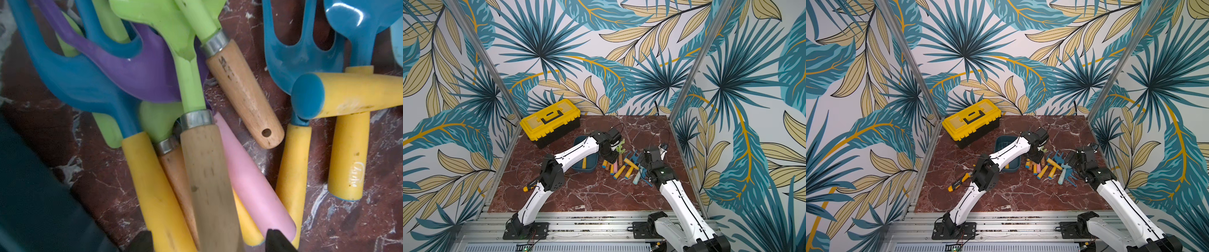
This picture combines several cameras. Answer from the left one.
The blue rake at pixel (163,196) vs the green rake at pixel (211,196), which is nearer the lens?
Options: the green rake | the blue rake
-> the green rake
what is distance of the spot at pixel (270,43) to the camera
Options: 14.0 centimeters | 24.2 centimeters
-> 14.0 centimeters
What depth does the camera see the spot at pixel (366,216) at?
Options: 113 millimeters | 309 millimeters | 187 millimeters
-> 187 millimeters
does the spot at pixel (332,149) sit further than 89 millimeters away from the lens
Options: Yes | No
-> Yes
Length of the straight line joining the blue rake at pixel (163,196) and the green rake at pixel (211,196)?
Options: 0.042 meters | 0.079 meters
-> 0.042 meters
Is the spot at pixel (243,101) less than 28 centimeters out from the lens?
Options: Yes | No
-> Yes
